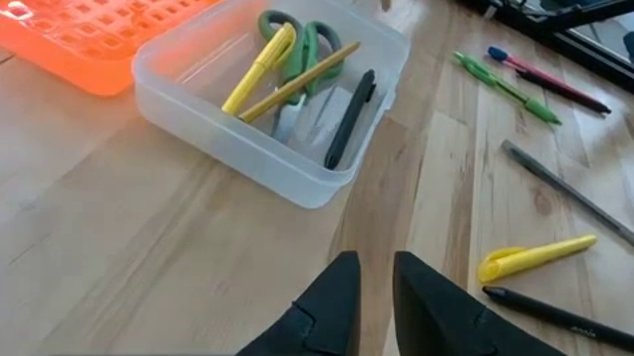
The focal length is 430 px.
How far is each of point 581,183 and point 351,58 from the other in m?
0.25

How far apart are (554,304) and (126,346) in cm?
25.1

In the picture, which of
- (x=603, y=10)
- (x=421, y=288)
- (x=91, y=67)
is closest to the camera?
(x=421, y=288)

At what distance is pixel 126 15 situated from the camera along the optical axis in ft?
1.04

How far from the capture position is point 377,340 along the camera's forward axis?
210 mm

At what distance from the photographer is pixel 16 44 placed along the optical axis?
0.814 feet

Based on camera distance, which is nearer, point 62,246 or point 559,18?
point 62,246

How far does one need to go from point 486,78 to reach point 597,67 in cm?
31.1

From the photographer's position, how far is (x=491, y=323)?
0.07 metres

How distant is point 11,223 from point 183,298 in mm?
80

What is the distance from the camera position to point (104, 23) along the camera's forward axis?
30.1 cm

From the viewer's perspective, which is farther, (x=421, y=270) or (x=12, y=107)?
(x=12, y=107)

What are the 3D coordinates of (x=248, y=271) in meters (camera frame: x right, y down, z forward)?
(-0.033, 0.046, 0.213)

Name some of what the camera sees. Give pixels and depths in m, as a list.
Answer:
- orange tray (87, 16): 0.300 m

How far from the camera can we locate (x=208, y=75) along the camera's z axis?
30.4 cm

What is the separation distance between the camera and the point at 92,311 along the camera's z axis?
6.96 inches

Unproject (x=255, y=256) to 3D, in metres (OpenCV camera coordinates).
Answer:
(-0.031, 0.040, 0.221)

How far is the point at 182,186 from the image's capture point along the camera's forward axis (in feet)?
0.77
